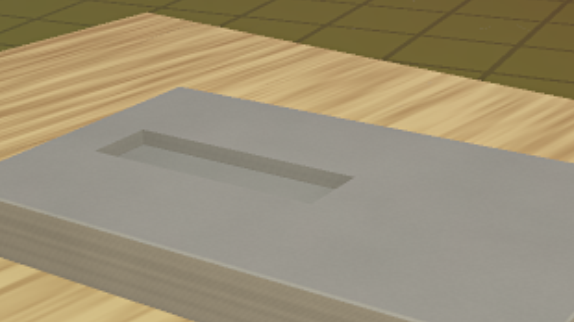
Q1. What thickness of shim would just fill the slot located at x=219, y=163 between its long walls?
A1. 0.017 metres.

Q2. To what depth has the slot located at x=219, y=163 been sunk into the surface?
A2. 0.004 metres.

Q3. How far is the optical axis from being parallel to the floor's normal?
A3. 69°.

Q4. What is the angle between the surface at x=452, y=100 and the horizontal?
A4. 0°.

